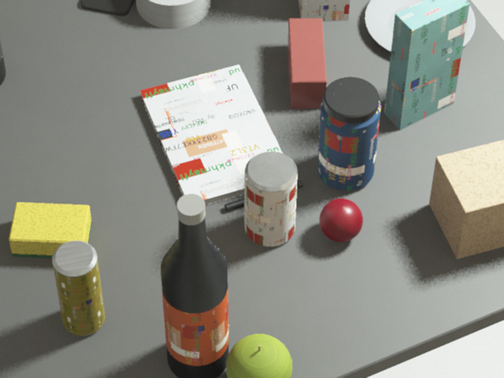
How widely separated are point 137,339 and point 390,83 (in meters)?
0.50

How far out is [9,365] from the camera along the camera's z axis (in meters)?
1.82

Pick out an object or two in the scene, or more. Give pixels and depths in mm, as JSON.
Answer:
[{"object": "book", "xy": [209, 131], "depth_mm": 2040}, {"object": "can", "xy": [79, 287], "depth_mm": 1762}]

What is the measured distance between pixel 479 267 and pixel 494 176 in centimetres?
12.2

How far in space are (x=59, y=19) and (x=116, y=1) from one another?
0.291ft

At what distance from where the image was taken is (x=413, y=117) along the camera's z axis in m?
2.06

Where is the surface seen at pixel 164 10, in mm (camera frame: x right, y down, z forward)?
(-126, -259, 2157)

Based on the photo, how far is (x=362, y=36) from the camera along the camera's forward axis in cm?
217.6

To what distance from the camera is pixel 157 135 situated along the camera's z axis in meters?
2.05

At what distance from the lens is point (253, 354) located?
5.721 feet

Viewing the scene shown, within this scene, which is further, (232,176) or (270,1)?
(270,1)

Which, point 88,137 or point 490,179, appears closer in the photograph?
point 490,179

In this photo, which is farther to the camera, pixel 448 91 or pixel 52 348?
pixel 448 91

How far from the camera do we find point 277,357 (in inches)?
68.79

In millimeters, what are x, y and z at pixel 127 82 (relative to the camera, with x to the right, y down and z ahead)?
(-176, -152, 2117)

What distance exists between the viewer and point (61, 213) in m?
1.92

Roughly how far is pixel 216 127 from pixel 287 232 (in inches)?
8.35

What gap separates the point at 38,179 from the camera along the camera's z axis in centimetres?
200.4
